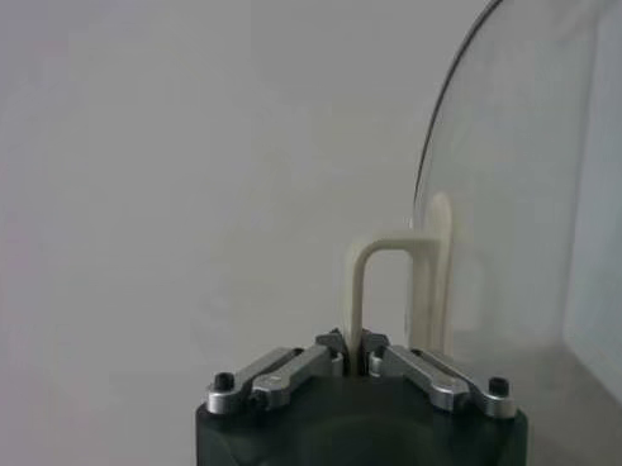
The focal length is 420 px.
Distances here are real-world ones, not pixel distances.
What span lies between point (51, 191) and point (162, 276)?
0.215 m

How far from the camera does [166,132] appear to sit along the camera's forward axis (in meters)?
0.622

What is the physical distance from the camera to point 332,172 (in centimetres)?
60.0

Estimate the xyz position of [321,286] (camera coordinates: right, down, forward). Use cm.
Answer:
(1.7, 8.4, 64.9)

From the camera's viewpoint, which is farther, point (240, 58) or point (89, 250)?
point (89, 250)

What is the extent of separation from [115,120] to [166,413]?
512 mm

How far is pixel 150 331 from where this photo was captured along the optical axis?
2.376 ft

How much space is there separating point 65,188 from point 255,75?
351 mm

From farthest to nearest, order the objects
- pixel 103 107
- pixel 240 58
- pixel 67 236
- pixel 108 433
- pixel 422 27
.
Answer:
pixel 108 433
pixel 67 236
pixel 103 107
pixel 240 58
pixel 422 27

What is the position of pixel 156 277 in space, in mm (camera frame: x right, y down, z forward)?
(-251, 74, 693)

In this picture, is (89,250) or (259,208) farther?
(89,250)

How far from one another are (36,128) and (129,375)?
0.435 m

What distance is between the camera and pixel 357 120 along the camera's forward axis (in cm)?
57.6

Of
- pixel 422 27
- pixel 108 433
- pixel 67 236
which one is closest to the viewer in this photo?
pixel 422 27

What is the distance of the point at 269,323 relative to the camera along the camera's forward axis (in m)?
0.682

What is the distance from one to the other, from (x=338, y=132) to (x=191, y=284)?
33.7cm

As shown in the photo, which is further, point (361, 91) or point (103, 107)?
point (103, 107)

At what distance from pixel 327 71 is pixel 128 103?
11.46 inches

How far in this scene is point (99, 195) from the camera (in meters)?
0.664

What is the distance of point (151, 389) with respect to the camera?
0.757 metres

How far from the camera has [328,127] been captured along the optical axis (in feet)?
1.918

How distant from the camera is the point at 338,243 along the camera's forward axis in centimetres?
62.5

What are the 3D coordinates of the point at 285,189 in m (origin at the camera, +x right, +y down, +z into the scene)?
(-0.036, -0.064, 0.618)
